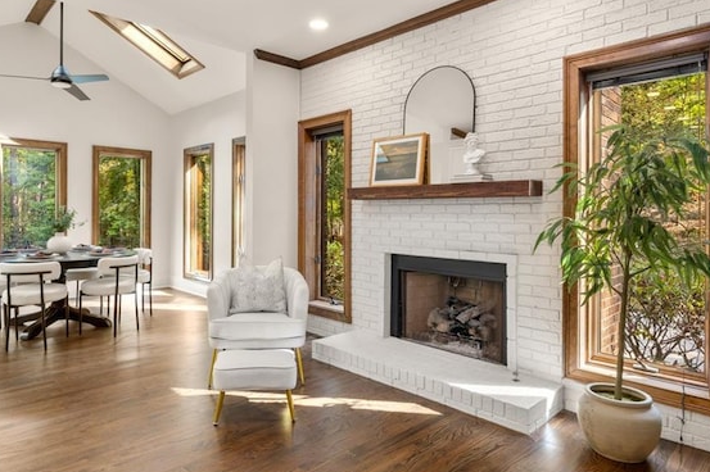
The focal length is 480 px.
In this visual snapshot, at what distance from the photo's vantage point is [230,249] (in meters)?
6.68

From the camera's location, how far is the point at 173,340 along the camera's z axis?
4716 millimetres

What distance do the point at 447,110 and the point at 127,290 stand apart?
3.83 m

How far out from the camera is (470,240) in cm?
372

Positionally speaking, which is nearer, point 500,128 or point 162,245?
point 500,128

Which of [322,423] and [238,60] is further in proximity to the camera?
[238,60]

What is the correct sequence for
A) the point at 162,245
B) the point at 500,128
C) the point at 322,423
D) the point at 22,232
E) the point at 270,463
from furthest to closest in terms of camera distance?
the point at 162,245
the point at 22,232
the point at 500,128
the point at 322,423
the point at 270,463

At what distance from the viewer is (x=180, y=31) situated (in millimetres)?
4317

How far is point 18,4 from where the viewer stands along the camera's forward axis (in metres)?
5.53

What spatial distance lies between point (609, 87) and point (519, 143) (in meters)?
0.64

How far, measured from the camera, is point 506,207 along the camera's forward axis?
3.50 m

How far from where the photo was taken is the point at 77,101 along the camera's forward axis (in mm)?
6750

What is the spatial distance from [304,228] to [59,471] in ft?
10.5

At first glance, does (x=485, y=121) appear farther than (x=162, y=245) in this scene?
No

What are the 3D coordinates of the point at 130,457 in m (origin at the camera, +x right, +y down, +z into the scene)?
(-1.18, 1.16, 2.46)

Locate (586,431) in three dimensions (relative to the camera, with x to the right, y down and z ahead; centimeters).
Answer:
(125, 107, 266)

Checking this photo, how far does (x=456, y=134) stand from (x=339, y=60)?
5.34 feet

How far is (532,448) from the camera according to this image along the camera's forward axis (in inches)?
106

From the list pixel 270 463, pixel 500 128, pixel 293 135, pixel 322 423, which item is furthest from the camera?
pixel 293 135

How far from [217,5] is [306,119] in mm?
1537

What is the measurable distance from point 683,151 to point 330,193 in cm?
317

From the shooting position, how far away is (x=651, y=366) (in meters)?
3.03

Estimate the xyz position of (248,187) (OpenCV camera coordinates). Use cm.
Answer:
(-110, -49, 483)
